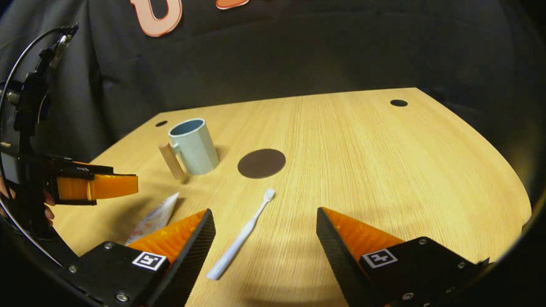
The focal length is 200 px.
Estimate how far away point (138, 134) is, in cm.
66.4
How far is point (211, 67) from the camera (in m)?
0.653
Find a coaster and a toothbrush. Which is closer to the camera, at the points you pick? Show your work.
Coaster: at (260, 162), depth: about 34.6 cm
Toothbrush: at (242, 237), depth: about 19.8 cm
Compare the depths: 19.8 < 34.6
Closer to the camera: toothbrush
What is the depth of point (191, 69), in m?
0.670
